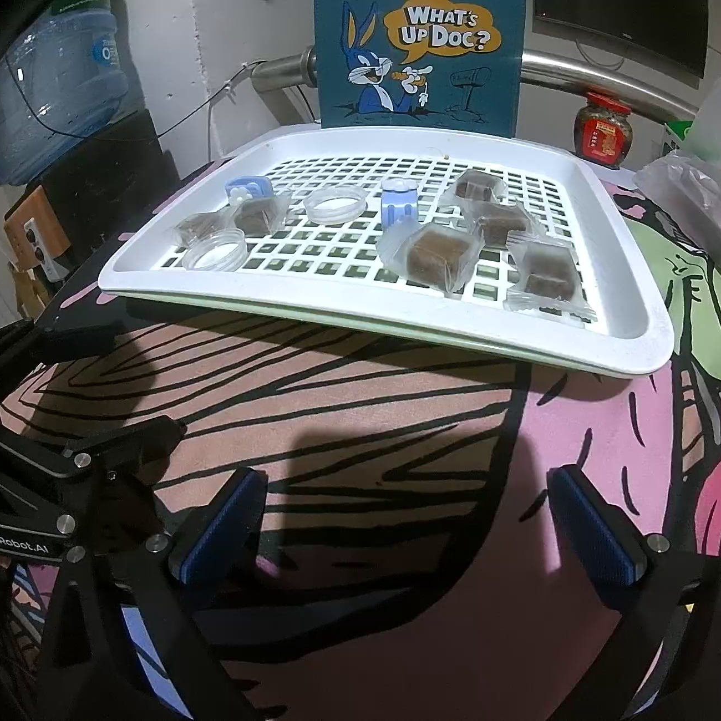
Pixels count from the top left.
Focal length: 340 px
If the camera pans left, does the jar leave the frame later or earlier than whatever is at the centre right now?
Earlier
Is the jar's pixel x-coordinate greater than half the image width?
Yes
